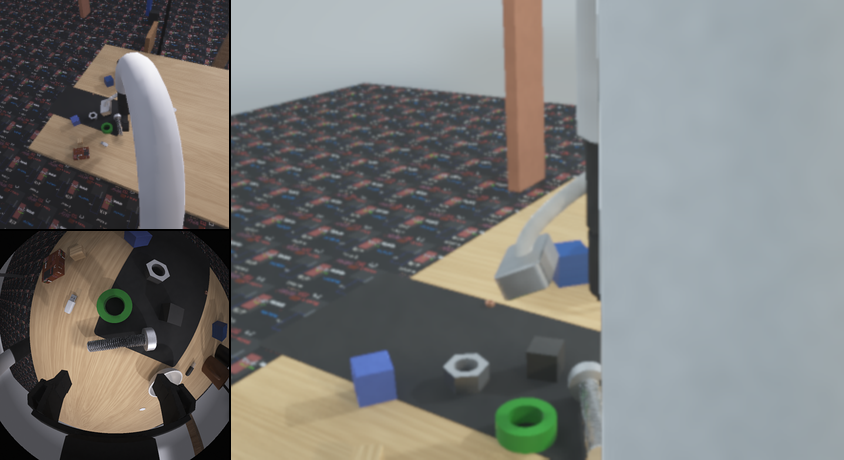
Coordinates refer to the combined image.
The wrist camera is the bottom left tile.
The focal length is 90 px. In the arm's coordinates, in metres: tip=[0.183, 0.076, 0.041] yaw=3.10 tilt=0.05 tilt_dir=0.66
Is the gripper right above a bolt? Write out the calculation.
Bolt: at (134, 340)
Spot straight below the gripper: (114, 352)
Gap right in the picture ≈ 0.030 m
Gap up in the picture ≈ 0.034 m
Picture right, in the arm's axes = (cos(yaw), sin(yaw)) = (cos(3.10), sin(3.10)) = (-0.999, 0.042)
Picture up, in the arm's axes = (-sin(yaw), cos(yaw)) = (-0.042, -0.999)
Move = gap right × picture right + gap up × picture up = 0.030 × (-0.999, 0.042) + 0.034 × (-0.042, -0.999) = (-0.031, -0.033) m
Target = tip + move = (0.183, 0.076) + (-0.031, -0.033) = (0.152, 0.043) m
Length of the move = √((-0.031)² + (-0.033)²) = 0.045 m
Lined up (within 0.02 m)? 0.045 ≥ 0.02, so no
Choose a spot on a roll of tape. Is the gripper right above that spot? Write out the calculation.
Roll of tape: at (110, 294)
Spot straight below the gripper: (114, 352)
Gap right in the picture ≈ -0.010 m
Gap up in the picture ≈ 0.103 m
Picture right, in the arm's axes = (cos(yaw), sin(yaw)) = (cos(3.10), sin(3.10)) = (-0.999, 0.042)
Picture up, in the arm's axes = (-sin(yaw), cos(yaw)) = (-0.042, -0.999)
Move = gap right × picture right + gap up × picture up = -0.010 × (-0.999, 0.042) + 0.103 × (-0.042, -0.999) = (0.006, -0.103) m
Target = tip + move = (0.183, 0.076) + (0.006, -0.103) = (0.189, -0.027) m
Length of the move = √(0.006² + (-0.103)²) = 0.103 m
Lined up (within 0.02 m)? 0.103 ≥ 0.02, so no
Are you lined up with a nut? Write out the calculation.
Nut: at (158, 267)
Spot straight below the gripper: (114, 352)
Gap right in the picture ≈ 0.070 m
Gap up in the picture ≈ 0.170 m
Picture right, in the arm's axes = (cos(yaw), sin(yaw)) = (cos(3.10), sin(3.10)) = (-0.999, 0.042)
Picture up, in the arm's axes = (-sin(yaw), cos(yaw)) = (-0.042, -0.999)
Move = gap right × picture right + gap up × picture up = 0.070 × (-0.999, 0.042) + 0.170 × (-0.042, -0.999) = (-0.077, -0.167) m
Target = tip + move = (0.183, 0.076) + (-0.077, -0.167) = (0.106, -0.091) m
Length of the move = √((-0.077)² + (-0.167)²) = 0.184 m
Lined up (within 0.02 m)? 0.184 ≥ 0.02, so no
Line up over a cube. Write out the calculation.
Cube: at (171, 313)
Spot straight below the gripper: (114, 352)
Gap right in the picture ≈ 0.084 m
Gap up in the picture ≈ 0.085 m
Picture right, in the arm's axes = (cos(yaw), sin(yaw)) = (cos(3.10), sin(3.10)) = (-0.999, 0.042)
Picture up, in the arm's axes = (-sin(yaw), cos(yaw)) = (-0.042, -0.999)
Move = gap right × picture right + gap up × picture up = 0.084 × (-0.999, 0.042) + 0.085 × (-0.042, -0.999) = (-0.087, -0.081) m
Target = tip + move = (0.183, 0.076) + (-0.087, -0.081) = (0.096, -0.005) m
Length of the move = √((-0.087)² + (-0.081)²) = 0.119 m
Already lined up (within 0.02 m)? 0.119 ≥ 0.02, so no
